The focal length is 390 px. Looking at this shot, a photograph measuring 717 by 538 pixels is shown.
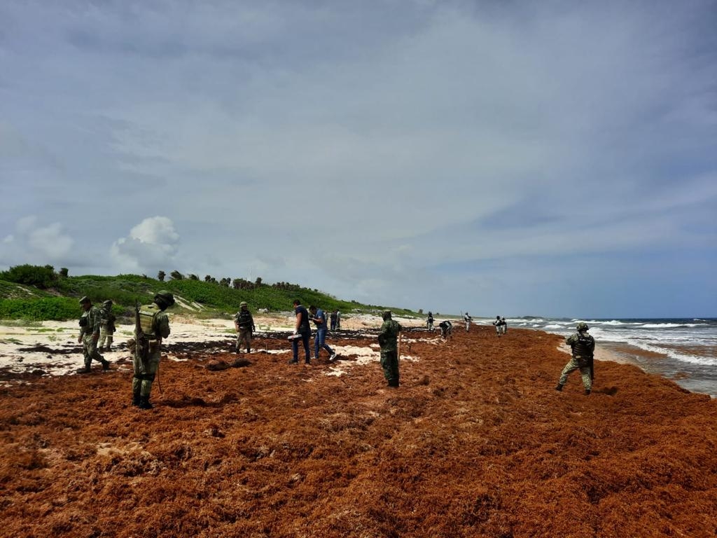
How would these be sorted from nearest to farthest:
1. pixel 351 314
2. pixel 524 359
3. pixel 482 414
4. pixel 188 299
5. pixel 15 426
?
pixel 15 426 < pixel 482 414 < pixel 524 359 < pixel 188 299 < pixel 351 314

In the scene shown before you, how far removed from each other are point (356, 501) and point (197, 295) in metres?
56.5

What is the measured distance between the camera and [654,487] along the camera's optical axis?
18.3 feet

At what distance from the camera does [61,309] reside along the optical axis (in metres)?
25.7

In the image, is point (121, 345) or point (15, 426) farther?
point (121, 345)

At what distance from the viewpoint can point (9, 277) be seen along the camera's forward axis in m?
34.8

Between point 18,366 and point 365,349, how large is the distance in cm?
1348

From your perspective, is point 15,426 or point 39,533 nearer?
point 39,533

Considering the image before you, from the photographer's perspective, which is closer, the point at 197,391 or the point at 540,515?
the point at 540,515

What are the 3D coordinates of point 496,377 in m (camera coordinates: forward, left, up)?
(14.37, -5.13, -4.03)

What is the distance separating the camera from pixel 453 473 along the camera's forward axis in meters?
5.88

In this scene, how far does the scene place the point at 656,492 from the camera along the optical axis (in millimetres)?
5480

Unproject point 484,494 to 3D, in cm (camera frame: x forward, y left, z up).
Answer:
(518, -170, -303)

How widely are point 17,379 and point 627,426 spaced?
600 inches

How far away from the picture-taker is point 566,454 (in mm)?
6746

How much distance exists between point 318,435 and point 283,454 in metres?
0.92

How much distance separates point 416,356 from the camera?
19266mm

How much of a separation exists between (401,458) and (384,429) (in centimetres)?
139

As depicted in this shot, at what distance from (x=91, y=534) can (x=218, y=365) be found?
9.40 m

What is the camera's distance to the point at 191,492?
4961 mm

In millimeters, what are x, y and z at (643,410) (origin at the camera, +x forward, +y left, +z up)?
(10102, -7460, -3716)

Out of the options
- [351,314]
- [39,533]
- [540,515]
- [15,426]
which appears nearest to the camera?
[39,533]

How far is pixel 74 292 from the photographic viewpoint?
38.6m
